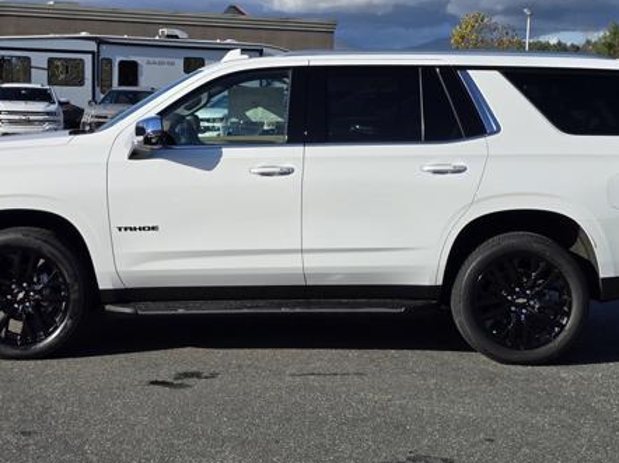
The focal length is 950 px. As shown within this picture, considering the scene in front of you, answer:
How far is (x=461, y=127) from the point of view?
5794 millimetres

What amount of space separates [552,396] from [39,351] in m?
3.07

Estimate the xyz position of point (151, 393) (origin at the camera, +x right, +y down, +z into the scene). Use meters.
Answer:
(-0.88, 0.91, 5.31)

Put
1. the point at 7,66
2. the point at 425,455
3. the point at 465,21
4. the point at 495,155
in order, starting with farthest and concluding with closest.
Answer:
the point at 465,21 > the point at 7,66 > the point at 495,155 > the point at 425,455

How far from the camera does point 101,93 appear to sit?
2809 cm

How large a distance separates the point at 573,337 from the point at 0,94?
69.0 ft

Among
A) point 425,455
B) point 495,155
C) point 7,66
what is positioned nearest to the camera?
point 425,455

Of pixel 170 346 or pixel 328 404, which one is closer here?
pixel 328 404

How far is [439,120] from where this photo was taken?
19.1 ft

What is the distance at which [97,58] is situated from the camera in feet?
91.0

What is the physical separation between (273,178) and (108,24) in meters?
34.5

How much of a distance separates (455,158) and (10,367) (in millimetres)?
2985

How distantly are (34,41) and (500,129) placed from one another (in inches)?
937

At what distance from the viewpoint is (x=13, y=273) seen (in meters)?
5.80

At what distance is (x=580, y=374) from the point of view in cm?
579

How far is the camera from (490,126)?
5.81m

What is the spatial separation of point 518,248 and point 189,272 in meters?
2.01

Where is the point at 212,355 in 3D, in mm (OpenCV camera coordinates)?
(-625, 799, 6101)

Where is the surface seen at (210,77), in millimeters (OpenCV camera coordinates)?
(-614, -958, 5843)

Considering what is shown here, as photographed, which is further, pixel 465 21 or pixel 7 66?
pixel 465 21

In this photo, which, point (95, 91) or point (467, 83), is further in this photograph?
point (95, 91)

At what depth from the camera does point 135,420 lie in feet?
16.0

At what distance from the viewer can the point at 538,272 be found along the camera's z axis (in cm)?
582
